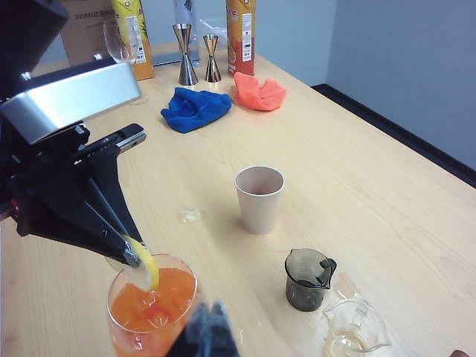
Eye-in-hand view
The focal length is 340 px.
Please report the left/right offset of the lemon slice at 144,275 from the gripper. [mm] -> The sideways correction needed to align the end effector with the lemon slice at 144,275 is 65 millimetres left.
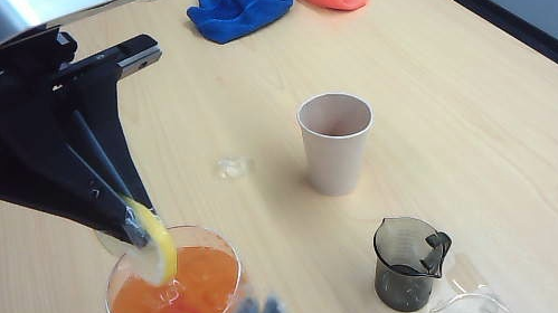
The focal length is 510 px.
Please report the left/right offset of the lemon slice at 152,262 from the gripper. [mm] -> The sideways correction needed to align the end effector with the lemon slice at 152,262 is 68 millimetres left.
